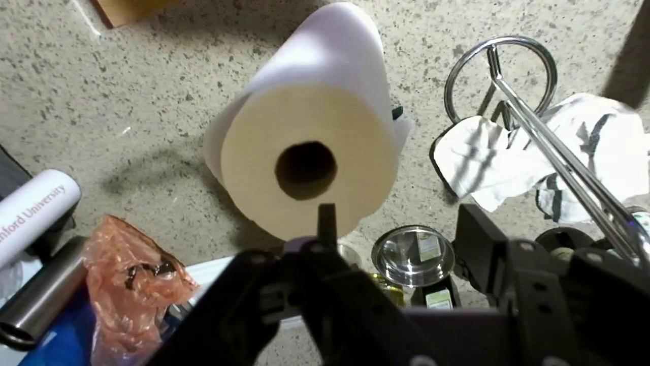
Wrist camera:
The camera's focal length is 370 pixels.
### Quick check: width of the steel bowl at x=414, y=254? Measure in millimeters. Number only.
137

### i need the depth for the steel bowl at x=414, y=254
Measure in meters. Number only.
0.643

